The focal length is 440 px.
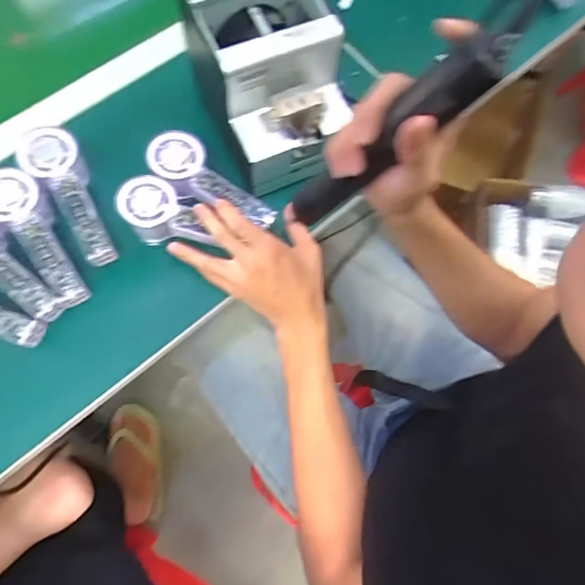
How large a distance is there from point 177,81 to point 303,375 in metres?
0.376

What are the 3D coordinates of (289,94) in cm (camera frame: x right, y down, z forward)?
(-0.3, -20.0, 44.9)

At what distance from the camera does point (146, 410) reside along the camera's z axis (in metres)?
1.134

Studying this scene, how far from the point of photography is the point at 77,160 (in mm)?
469

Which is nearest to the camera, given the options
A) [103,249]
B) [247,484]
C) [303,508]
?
[303,508]

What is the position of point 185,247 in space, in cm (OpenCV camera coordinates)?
(-11.3, -4.7, 46.9)

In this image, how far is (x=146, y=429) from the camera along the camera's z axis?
113.1 cm

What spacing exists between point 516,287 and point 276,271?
23.9 cm

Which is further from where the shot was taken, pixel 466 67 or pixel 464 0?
pixel 464 0

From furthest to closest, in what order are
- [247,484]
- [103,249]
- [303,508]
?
1. [247,484]
2. [103,249]
3. [303,508]

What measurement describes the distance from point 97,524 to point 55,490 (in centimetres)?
12.2

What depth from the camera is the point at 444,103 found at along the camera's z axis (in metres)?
0.283

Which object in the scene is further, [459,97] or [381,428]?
[381,428]

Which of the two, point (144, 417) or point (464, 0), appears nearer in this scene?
point (464, 0)

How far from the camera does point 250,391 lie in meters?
0.598

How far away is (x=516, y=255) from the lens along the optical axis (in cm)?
93.7

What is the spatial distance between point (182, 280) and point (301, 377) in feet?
0.589

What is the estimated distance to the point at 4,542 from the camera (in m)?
0.505

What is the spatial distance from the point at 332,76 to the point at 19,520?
0.612 m

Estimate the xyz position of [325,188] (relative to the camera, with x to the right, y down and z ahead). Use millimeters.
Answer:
(26, -82, 350)

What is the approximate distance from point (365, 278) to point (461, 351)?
17.9cm

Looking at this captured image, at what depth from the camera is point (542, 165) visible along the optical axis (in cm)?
95.6

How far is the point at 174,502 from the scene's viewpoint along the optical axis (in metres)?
1.094
